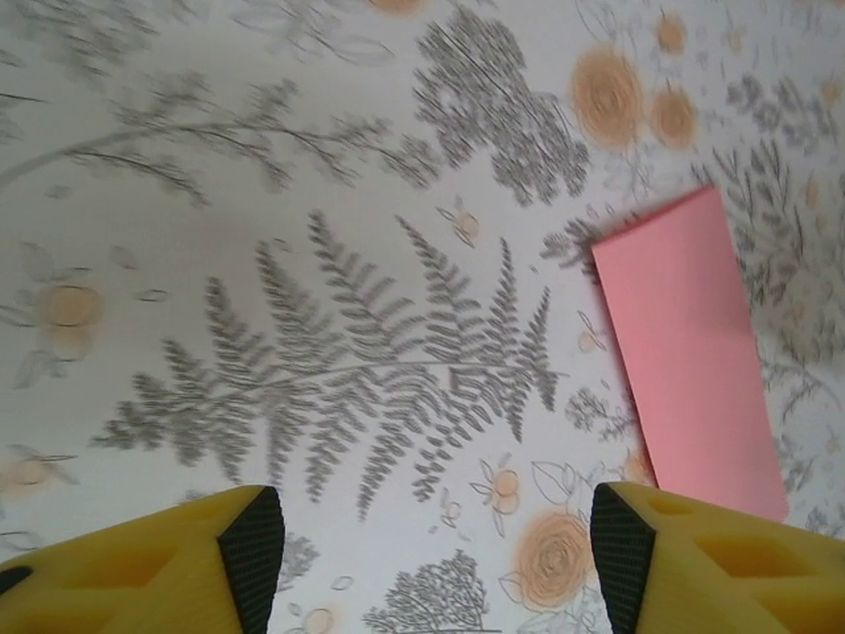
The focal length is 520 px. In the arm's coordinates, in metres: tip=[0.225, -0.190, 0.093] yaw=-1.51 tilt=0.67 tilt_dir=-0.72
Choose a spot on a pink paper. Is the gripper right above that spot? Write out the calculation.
Pink paper: pixel (674, 289)
Where the gripper would land: (313, 428)
Offset right in the picture ≈ 0.169 m
Offset up in the picture ≈ 0.047 m
Picture right, in the arm's axes = (cos(yaw), sin(yaw)) = (cos(-1.51), sin(-1.51)) = (0.061, -0.998)
Picture up, in the arm's axes = (-sin(yaw), cos(yaw)) = (0.998, 0.061)
Move = offset right * picture right + offset up * picture up = 0.169 * (0.061, -0.998) + 0.047 * (0.998, 0.061) = (0.057, -0.166) m
New position = tip + move = (0.225, -0.190) + (0.057, -0.166) = (0.282, -0.356) m
Distance to move = sqrt(0.057^2 + (-0.166)^2) = 0.176 m
Lined up (within 0.02 m)? 0.176 >= 0.02, so no
